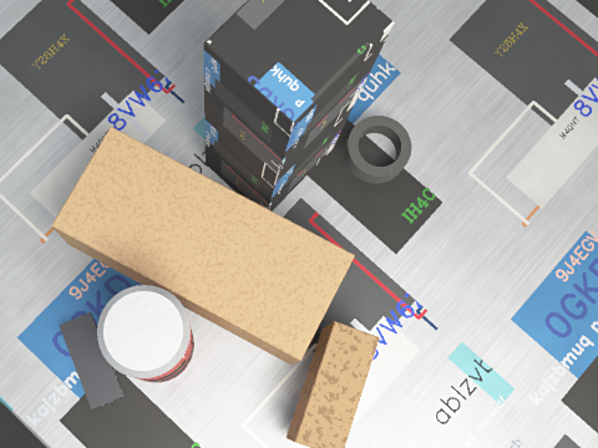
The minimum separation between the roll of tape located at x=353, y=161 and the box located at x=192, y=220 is 7 cm.
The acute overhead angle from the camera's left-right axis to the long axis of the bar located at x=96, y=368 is 66 deg.
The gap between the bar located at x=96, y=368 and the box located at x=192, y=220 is 4 cm.
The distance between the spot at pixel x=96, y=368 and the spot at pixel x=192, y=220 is 13 cm.
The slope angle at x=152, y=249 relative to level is 0 deg.
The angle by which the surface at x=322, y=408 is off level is 0 deg.
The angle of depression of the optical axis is 77 deg.
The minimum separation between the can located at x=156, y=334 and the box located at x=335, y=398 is 8 cm.
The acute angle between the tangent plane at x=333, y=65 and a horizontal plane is 0 deg.
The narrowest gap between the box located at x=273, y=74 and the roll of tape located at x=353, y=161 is 1 cm.
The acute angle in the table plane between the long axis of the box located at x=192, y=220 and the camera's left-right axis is 27 deg.
